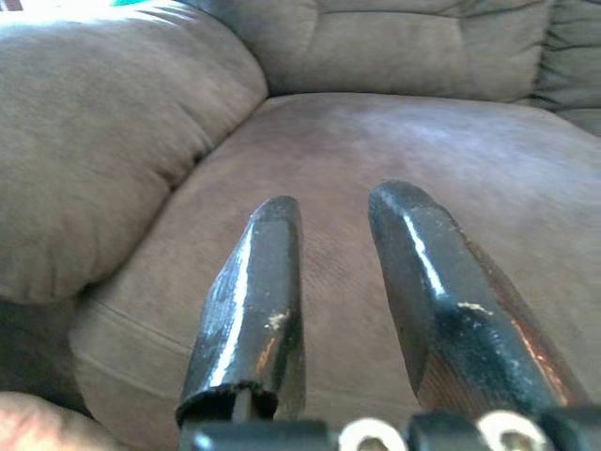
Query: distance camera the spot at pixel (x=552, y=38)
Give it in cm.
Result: 59.7cm.
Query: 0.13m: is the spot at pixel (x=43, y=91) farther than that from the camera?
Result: Yes.
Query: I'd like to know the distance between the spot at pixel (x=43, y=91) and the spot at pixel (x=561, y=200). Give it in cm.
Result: 42.1cm.
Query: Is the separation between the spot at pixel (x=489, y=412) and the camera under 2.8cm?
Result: No.
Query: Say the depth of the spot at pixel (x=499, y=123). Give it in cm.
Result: 46.1cm.
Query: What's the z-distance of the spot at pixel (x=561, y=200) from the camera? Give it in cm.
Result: 32.2cm.
